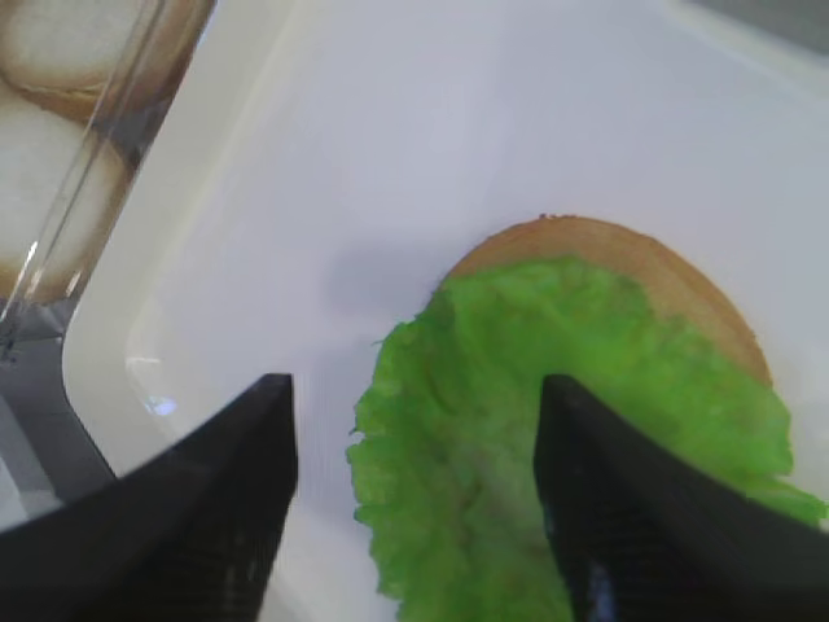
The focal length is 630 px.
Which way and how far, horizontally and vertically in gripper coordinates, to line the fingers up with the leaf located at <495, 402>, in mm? right: 22 millimetres, down: 22 millimetres
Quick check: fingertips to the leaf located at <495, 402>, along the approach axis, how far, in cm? 4.3 centimetres
